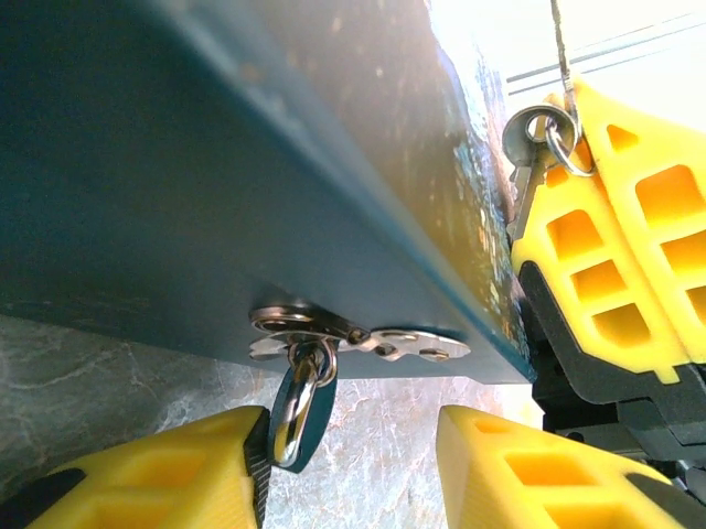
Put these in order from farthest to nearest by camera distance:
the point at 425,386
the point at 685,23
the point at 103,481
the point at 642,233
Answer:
the point at 685,23 → the point at 425,386 → the point at 642,233 → the point at 103,481

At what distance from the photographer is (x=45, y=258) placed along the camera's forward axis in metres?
0.054

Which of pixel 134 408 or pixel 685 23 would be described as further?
pixel 685 23

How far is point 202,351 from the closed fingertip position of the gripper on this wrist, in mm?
39

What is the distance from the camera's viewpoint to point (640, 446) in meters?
0.106

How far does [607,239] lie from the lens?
0.092m

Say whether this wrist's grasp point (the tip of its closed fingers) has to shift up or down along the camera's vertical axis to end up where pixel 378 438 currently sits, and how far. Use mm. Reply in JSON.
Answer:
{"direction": "down", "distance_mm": 45}

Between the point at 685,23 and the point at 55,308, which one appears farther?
the point at 685,23

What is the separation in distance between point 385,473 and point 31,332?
0.552ft

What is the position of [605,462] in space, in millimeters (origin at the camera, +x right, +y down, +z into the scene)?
(39, 30, 66)

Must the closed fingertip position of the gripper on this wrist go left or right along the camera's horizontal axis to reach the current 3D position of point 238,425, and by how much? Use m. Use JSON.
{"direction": "left", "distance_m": 0.021}

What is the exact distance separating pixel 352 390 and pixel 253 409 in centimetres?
10.0

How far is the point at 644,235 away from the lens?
0.086 m

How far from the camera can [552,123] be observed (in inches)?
3.55

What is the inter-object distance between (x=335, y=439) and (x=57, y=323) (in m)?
0.113

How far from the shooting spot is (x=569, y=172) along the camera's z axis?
0.091 meters

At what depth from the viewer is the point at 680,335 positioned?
0.088 meters

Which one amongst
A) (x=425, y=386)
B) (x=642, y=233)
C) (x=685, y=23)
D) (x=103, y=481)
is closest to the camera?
(x=103, y=481)

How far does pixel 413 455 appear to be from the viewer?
0.771 feet

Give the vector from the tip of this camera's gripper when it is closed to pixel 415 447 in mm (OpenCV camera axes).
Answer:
(36, 67, 147)

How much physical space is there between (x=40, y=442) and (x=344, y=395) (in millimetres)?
115

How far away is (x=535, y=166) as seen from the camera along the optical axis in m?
0.095

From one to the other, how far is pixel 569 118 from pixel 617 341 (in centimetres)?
5.1

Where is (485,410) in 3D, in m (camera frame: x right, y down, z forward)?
(0.140, 0.147, 0.437)

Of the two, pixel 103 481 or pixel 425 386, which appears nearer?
pixel 103 481

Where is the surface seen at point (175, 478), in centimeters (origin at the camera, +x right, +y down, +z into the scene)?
(-2.9, 3.6, 7.2)
